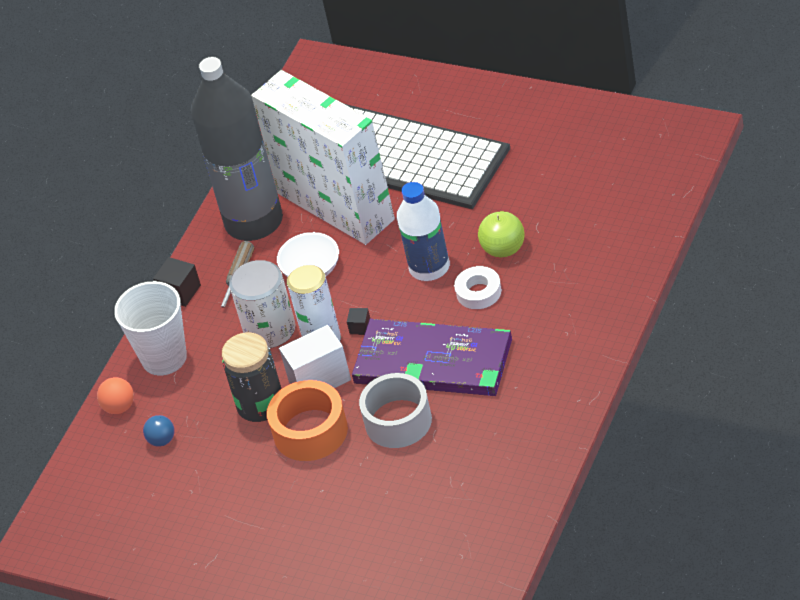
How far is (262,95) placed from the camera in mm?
4027

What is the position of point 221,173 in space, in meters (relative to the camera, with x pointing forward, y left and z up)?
(4.026, 0.253, 0.179)

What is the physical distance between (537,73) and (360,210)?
1.553m

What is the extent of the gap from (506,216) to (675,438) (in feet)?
3.321

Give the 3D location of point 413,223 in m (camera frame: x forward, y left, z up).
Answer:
(3.936, -0.019, 0.106)

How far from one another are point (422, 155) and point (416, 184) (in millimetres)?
245

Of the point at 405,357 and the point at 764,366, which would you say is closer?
the point at 405,357

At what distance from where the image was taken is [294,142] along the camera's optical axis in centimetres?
403.2

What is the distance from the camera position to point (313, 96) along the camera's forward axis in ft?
13.153

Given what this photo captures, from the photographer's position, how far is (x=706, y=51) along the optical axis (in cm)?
551.5

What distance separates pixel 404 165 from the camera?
4.154 m

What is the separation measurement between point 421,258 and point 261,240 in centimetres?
27.1

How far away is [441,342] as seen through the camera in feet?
12.820

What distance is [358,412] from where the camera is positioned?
387.3 cm

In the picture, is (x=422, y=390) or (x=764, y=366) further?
(x=764, y=366)

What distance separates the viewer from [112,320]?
5.281m
